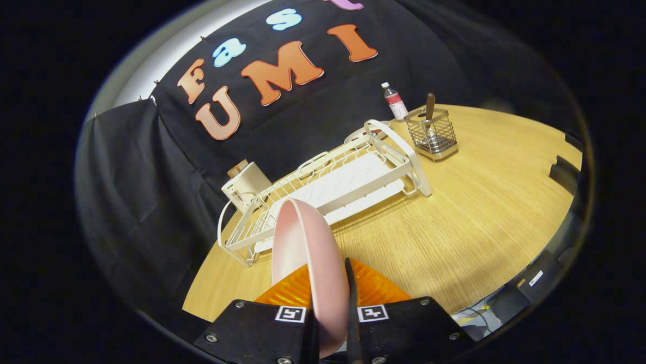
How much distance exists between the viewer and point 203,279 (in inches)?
14.76

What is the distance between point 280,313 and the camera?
59 millimetres

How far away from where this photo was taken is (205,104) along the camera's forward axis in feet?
2.499

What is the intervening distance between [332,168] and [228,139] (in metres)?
0.668

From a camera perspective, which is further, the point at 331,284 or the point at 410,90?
the point at 410,90

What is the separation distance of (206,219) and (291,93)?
0.932 m

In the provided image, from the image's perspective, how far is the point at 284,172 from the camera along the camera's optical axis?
0.946 m

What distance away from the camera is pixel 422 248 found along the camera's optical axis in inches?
7.21

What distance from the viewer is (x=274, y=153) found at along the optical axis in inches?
35.30

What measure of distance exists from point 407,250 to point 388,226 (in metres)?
0.063

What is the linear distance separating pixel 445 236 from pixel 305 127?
0.790 metres

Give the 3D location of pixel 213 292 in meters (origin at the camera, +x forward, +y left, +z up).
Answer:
(0.298, 0.280, -0.316)

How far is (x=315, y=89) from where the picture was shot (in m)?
0.733

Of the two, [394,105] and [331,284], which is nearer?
[331,284]

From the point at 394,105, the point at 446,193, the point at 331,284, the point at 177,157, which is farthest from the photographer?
the point at 177,157

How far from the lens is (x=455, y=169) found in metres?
0.261

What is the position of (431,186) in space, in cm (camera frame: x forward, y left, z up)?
(26.8, -18.7, -0.7)

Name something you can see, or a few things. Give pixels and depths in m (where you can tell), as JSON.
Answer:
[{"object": "rack", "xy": [326, 190], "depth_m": 0.427}, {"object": "plate", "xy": [309, 245], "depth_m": 0.104}, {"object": "counter", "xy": [479, 213], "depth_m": 0.165}, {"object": "wire basket", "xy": [433, 133]}, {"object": "small bottle", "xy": [394, 101], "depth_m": 0.565}, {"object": "spoon", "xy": [428, 111]}]
